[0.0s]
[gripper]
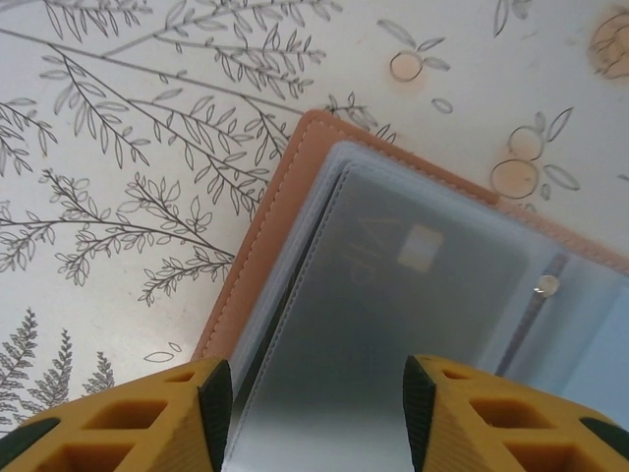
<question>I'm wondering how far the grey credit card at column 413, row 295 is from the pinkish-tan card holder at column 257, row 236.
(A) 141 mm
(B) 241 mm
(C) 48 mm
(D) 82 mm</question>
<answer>C</answer>
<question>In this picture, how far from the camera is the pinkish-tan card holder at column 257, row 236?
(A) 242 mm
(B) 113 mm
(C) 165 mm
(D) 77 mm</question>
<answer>B</answer>
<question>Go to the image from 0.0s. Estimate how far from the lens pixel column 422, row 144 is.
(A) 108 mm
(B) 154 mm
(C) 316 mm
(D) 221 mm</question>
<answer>A</answer>
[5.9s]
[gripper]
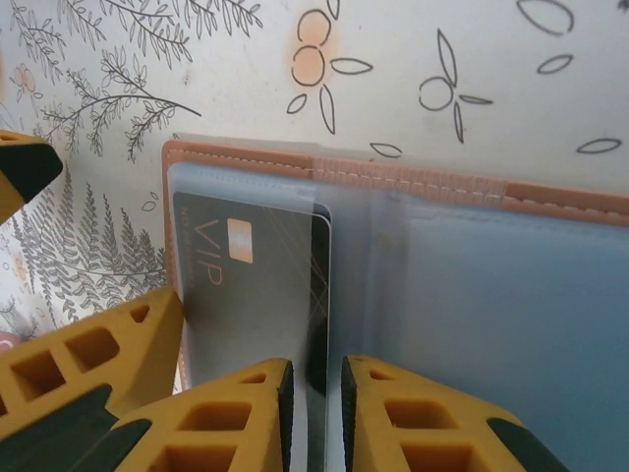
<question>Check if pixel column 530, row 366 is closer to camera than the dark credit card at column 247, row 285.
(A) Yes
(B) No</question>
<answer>A</answer>
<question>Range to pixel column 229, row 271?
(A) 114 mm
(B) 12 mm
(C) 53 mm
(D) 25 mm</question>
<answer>A</answer>
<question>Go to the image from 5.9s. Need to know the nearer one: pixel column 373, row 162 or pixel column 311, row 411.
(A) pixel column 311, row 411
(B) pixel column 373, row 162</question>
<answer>B</answer>
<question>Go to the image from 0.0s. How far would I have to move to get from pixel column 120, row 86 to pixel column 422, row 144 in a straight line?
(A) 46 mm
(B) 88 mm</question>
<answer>B</answer>
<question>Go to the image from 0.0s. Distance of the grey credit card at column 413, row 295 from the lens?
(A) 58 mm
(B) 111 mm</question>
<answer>B</answer>
